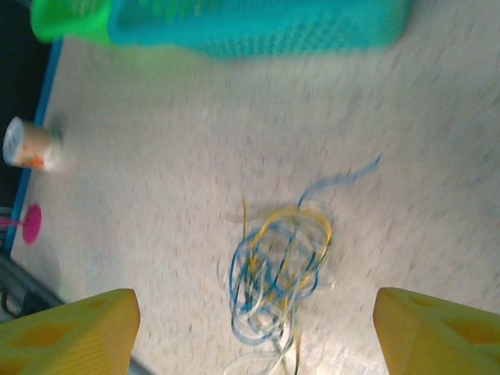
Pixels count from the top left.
Measured from the fingertips, the green basket near x=92, y=23 is 35.1 centimeters away.
The arm brings its fingertips to the teal basket near x=235, y=29 by translating the gripper 1.1 centimeters left, 7.8 centimeters up and 13.3 centimeters forward.
